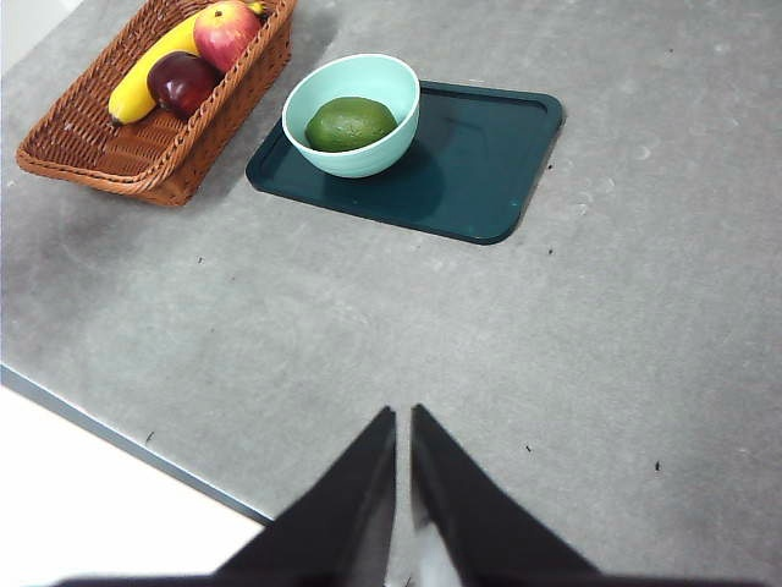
Across, is the teal bowl at (352,163) bigger than 6 centimetres?
(A) No
(B) Yes
B

What distance separates the wicker basket at (124,147) from the banana at (150,60)?
(A) 9.4 centimetres
(B) 6.4 centimetres
A

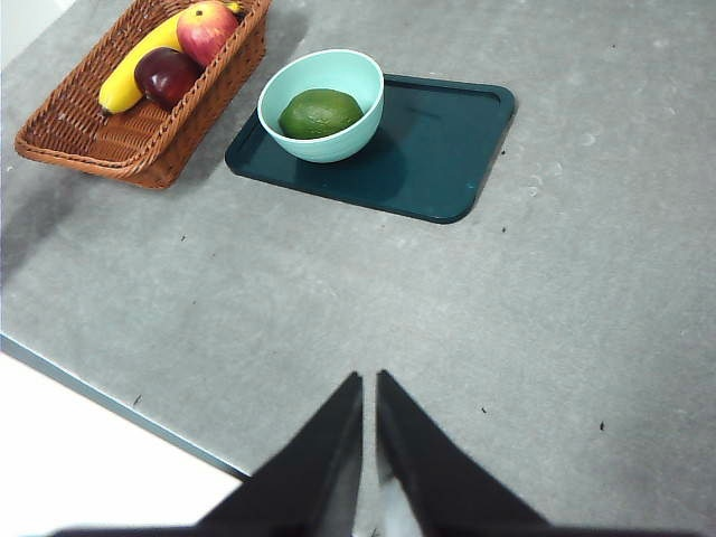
What distance separates the dark tray at (448,145) from the dark green avocado at (321,113)?
(A) 2.6 centimetres
(B) 5.6 centimetres
(C) 12.1 centimetres
(D) 1.2 centimetres
C

